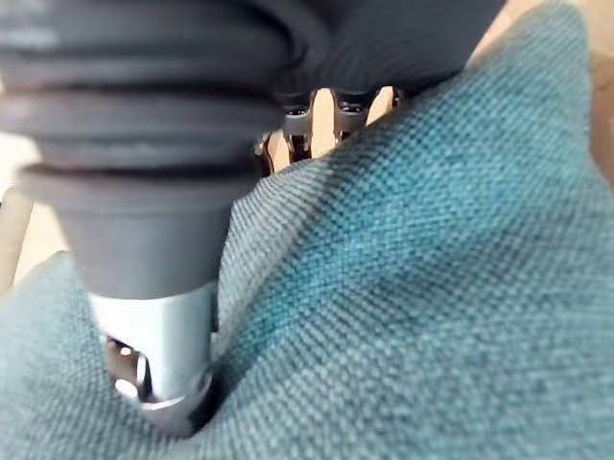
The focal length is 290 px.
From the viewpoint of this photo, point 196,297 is 2.5 inches away.
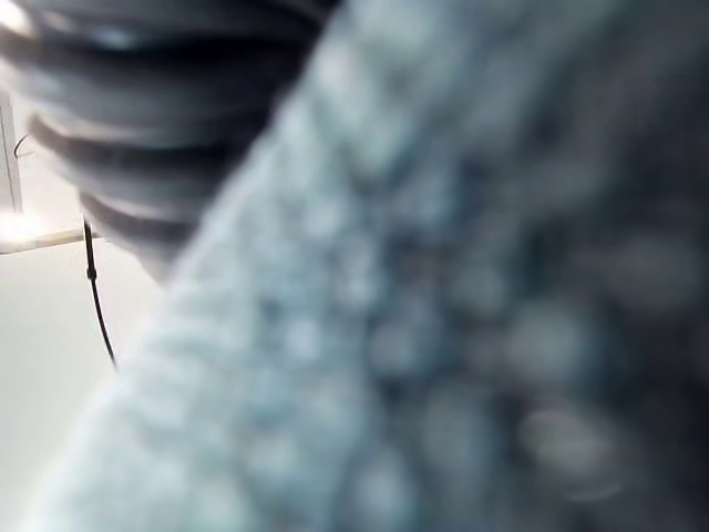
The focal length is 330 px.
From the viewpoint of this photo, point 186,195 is 2.8 inches away.
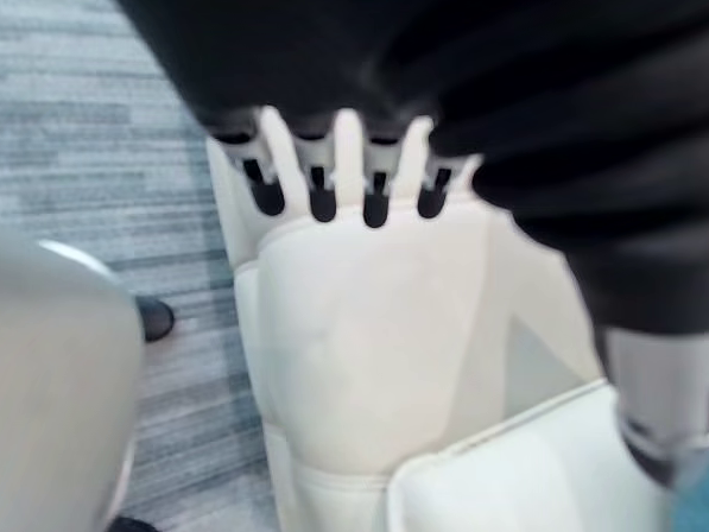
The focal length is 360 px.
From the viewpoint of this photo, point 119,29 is 23.4 inches away.
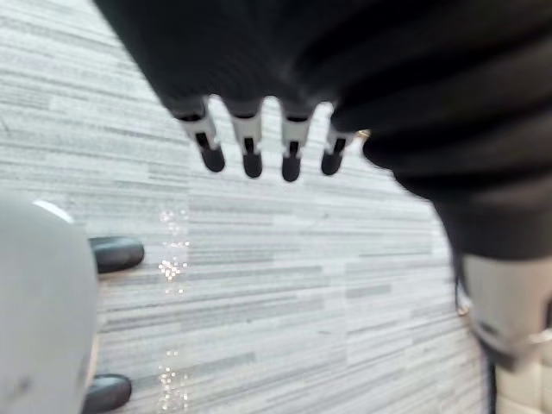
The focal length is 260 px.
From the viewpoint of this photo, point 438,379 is 38.9 inches away.
